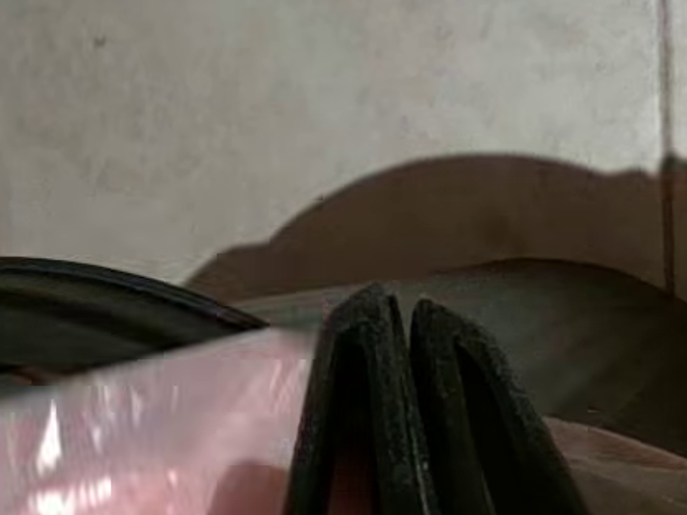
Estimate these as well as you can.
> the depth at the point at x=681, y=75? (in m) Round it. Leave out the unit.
0.35
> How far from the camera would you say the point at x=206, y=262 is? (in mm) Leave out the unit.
432
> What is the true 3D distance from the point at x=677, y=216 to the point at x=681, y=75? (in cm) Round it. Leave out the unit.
4
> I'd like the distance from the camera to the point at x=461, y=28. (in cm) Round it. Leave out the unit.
38
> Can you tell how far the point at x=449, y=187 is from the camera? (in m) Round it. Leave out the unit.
0.39
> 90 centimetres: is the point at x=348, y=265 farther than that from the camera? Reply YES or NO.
NO
